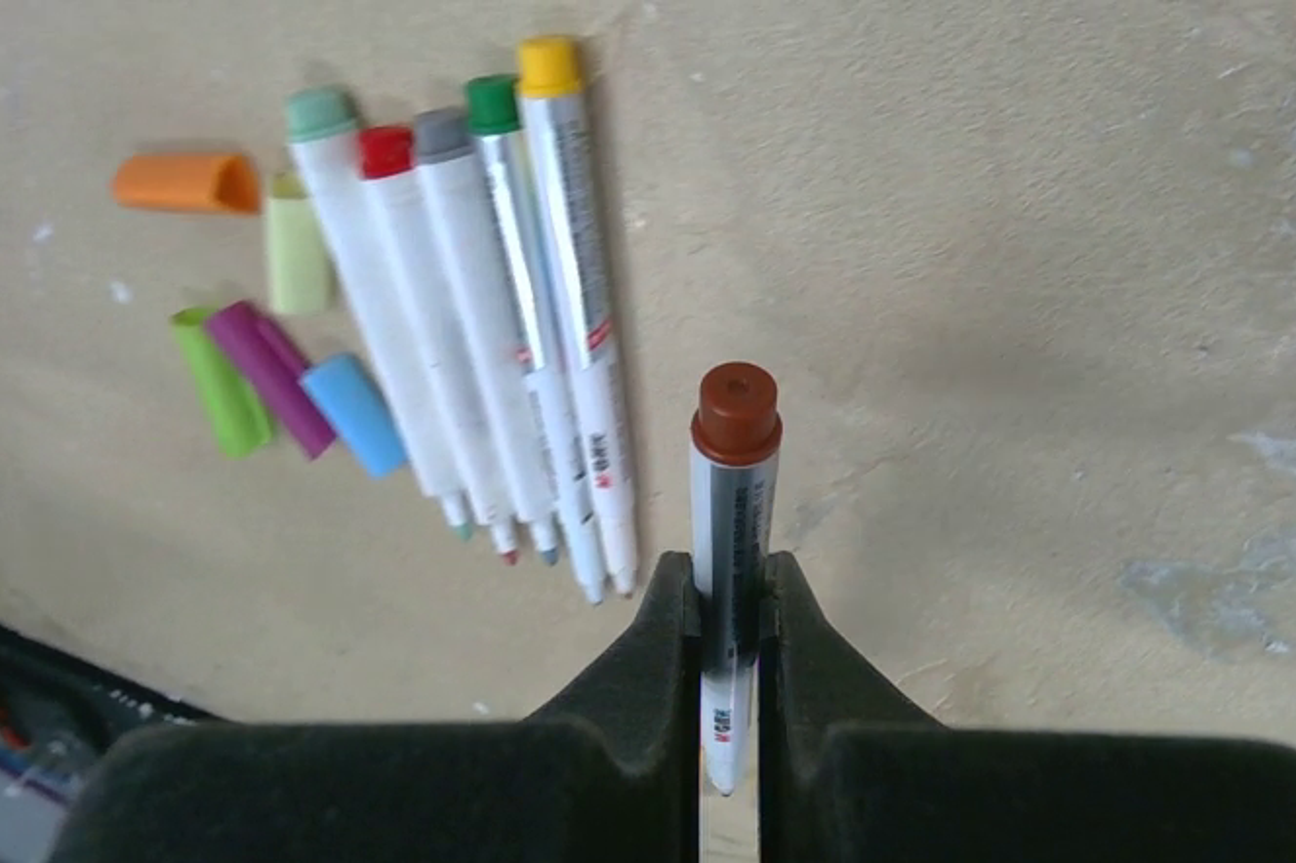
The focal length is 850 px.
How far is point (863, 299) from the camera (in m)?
0.153
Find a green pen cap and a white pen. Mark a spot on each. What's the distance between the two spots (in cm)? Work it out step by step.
Green pen cap: pixel (241, 420), depth ≈ 22.1 cm
White pen: pixel (492, 108), depth ≈ 14.3 cm
Offset across the image ≈ 10.1 cm
Depth offset = 22.1 - 14.3 = 7.8 cm
Distance = √(offset across the image² + depth offset²) = √(10.1² + 7.8²) = 12.8 cm
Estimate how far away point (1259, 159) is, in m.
0.119
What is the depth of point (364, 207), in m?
0.162
